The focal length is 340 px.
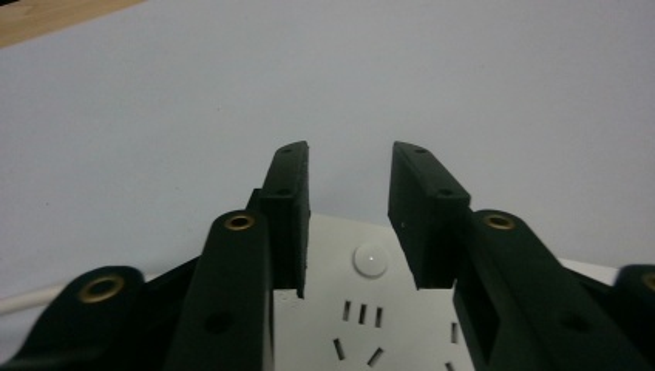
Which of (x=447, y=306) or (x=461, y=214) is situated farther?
(x=447, y=306)

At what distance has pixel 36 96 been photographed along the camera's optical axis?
9.42 inches

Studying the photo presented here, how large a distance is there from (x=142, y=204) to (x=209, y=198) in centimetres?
3.8

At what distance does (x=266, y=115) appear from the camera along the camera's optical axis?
230 millimetres

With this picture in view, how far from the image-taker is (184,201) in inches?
7.71

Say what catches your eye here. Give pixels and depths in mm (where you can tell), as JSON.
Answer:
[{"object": "strip", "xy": [371, 308], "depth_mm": 135}, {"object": "thin white cable", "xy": [16, 302]}]

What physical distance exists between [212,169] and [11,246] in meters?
0.113

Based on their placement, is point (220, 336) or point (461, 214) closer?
point (220, 336)

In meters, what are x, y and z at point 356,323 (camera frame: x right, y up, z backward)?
(0.011, -0.054, -0.132)

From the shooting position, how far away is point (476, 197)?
0.649ft

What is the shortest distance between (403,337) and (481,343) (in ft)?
0.221

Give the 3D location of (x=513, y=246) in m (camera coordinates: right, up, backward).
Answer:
(0.038, -0.013, -0.069)

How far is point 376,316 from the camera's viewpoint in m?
0.134

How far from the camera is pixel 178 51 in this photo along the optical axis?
0.866ft

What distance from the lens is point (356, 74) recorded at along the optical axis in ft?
0.822

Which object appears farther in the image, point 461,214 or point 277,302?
point 277,302

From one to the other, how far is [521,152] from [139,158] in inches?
9.59

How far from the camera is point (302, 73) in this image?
0.824ft
